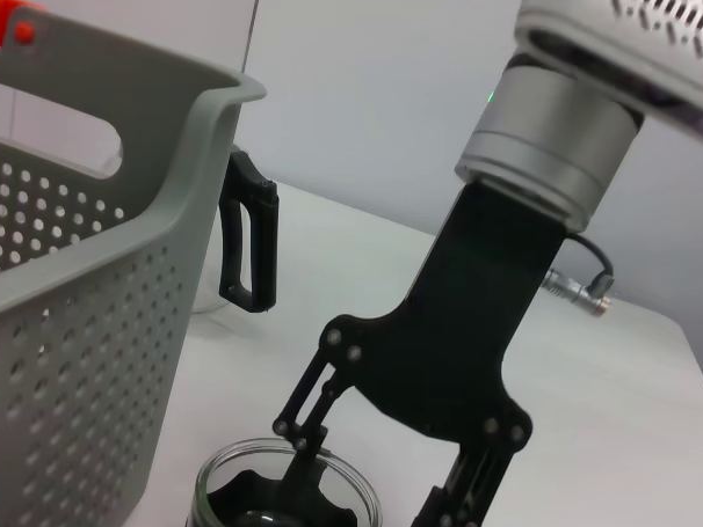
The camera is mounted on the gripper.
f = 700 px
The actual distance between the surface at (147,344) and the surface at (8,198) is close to 13 cm.
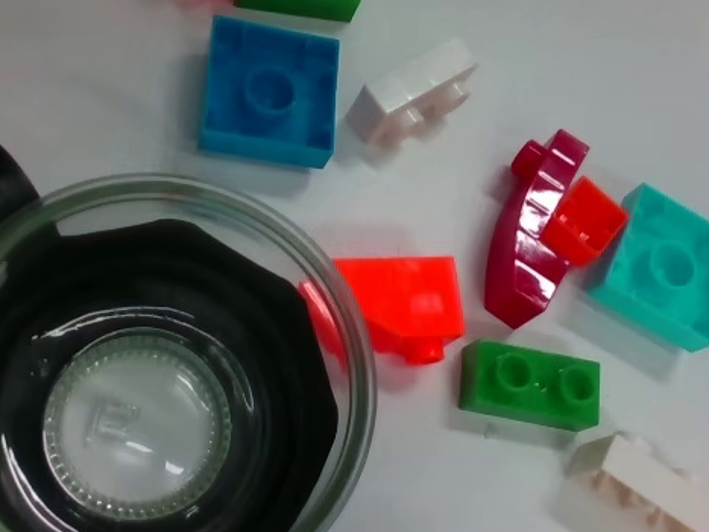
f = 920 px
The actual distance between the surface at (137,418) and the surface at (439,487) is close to 7 cm.
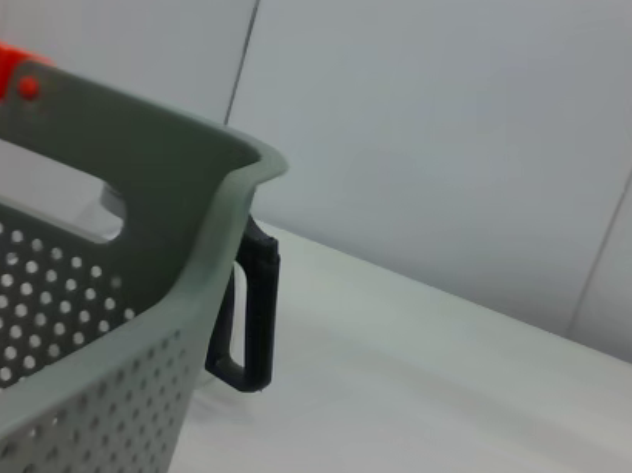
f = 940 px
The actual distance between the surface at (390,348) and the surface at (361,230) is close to 24 cm.
